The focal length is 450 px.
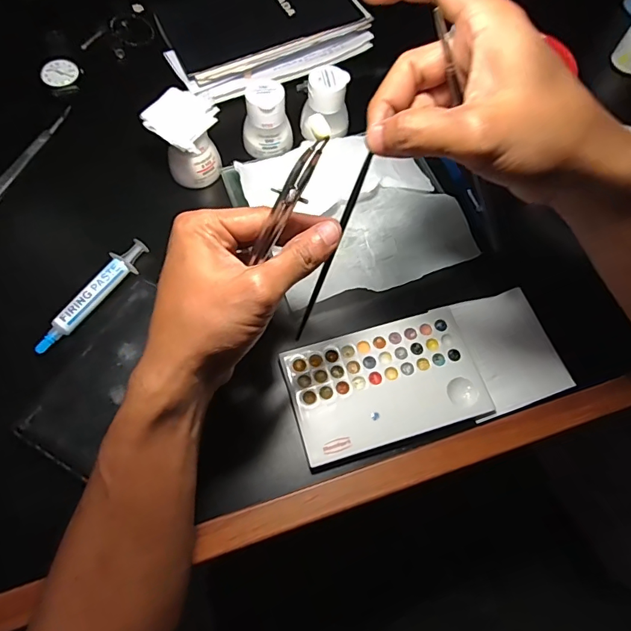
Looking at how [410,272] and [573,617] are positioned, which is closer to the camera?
[410,272]

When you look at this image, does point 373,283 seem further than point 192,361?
Yes

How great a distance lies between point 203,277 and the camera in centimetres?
23.8

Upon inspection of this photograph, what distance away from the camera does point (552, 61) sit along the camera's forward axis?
21.6cm

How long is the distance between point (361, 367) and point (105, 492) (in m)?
0.202

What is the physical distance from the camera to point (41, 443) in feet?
1.088

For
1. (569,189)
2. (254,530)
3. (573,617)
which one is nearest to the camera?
(569,189)

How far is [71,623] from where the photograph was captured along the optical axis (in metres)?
0.233

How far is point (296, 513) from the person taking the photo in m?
0.331

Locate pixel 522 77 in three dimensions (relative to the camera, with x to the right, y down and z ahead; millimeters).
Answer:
(96, -110, 210)

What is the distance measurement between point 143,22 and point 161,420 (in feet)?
1.694

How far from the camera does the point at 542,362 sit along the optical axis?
38.1cm

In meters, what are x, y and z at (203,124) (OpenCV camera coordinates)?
(-0.099, -0.170, 0.404)

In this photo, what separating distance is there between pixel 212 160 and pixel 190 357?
26.4cm

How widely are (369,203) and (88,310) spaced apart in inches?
10.48

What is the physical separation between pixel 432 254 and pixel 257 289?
235 millimetres

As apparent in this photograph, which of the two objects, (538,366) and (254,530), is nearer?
(254,530)

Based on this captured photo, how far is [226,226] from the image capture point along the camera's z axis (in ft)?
0.860

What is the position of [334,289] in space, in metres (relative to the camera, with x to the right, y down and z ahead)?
(0.016, -0.022, 0.386)

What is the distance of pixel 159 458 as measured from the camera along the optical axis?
0.803ft

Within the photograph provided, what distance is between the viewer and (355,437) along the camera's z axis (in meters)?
0.343

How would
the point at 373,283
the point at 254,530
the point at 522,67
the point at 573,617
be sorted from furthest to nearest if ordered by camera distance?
the point at 573,617 → the point at 373,283 → the point at 254,530 → the point at 522,67

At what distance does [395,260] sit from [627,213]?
0.649ft
